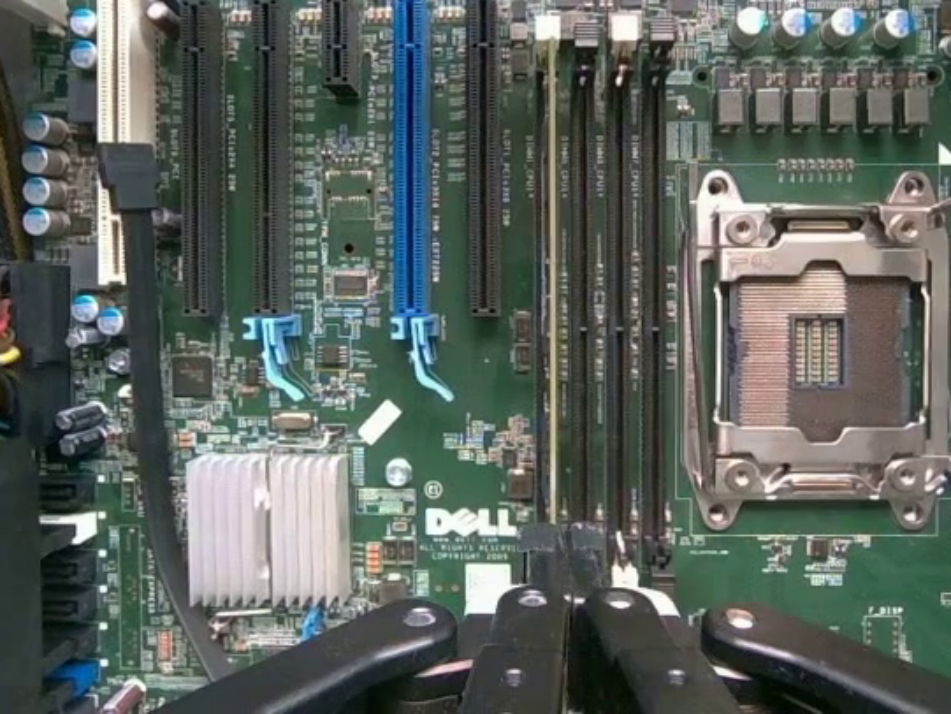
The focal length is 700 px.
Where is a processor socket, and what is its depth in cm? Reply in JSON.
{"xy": [814, 347], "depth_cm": 19.8}
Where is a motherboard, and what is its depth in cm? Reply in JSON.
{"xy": [361, 220], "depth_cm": 20.3}
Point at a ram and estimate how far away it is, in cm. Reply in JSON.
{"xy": [551, 292], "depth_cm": 18.7}
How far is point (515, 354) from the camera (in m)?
0.201
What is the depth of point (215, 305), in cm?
19.8
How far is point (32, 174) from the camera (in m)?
0.200
